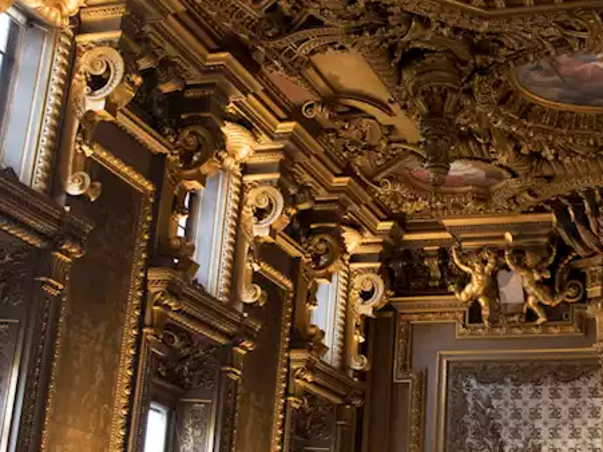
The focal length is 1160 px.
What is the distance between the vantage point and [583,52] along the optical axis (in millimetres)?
13091

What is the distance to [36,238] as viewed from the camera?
10.7 metres

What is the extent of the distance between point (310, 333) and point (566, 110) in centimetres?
502

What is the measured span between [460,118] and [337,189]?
323cm

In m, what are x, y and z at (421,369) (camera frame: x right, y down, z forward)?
(2.02, 2.42, 19.45)

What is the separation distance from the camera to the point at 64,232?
11021 millimetres

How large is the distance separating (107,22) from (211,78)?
1.87m

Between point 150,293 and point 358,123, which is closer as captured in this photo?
point 150,293

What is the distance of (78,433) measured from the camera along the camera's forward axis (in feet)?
38.4

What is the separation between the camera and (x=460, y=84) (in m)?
13.1

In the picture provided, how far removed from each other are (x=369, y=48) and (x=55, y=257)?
13.3 feet

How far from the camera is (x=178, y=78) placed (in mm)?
13368

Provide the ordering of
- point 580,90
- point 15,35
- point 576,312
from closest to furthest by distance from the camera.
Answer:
point 15,35 → point 580,90 → point 576,312

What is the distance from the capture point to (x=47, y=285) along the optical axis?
11.1 metres

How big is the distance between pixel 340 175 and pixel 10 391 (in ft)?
23.5

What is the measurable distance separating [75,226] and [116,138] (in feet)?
6.34

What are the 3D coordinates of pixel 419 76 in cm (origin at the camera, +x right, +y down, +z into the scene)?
(132, -166, 1300)

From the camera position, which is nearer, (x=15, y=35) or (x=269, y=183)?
(x=15, y=35)

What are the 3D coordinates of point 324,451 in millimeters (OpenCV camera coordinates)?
(372, 3590, 18602)

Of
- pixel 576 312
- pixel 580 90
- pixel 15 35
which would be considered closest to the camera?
pixel 15 35

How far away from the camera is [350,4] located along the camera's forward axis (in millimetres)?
12099

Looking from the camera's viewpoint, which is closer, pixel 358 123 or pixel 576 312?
pixel 358 123

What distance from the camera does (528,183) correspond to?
16428 mm
